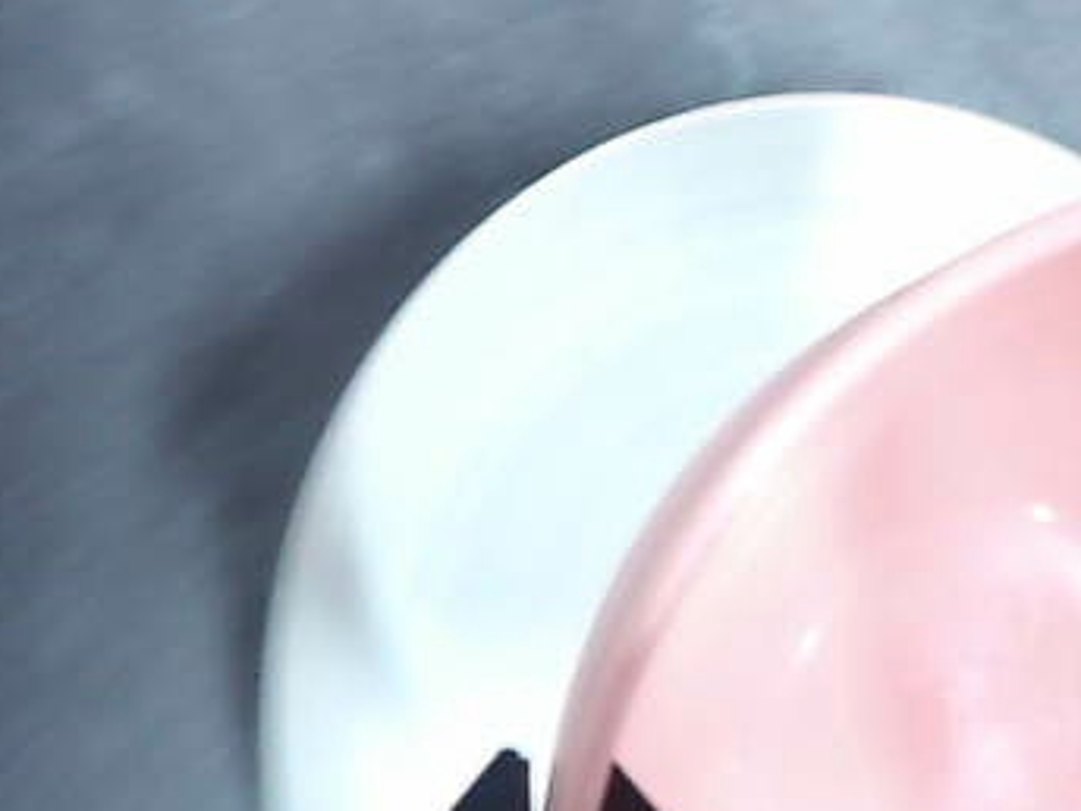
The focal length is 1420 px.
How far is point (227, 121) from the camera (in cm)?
24.2
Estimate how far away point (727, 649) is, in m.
0.15
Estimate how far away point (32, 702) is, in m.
0.21
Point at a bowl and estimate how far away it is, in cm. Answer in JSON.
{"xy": [1073, 652], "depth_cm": 15.7}
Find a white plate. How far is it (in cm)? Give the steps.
Position in the image: (535, 397)
Opposite edges: (264, 775), (889, 98)
Size in the image = sqrt((889 - 264)^2 + (775 - 98)^2) = 921 px
Actual size ≈ 15.3 cm
Distance = focal length * actual size / size in the image = 1420 * 15.3 / 921 = 23.6 cm
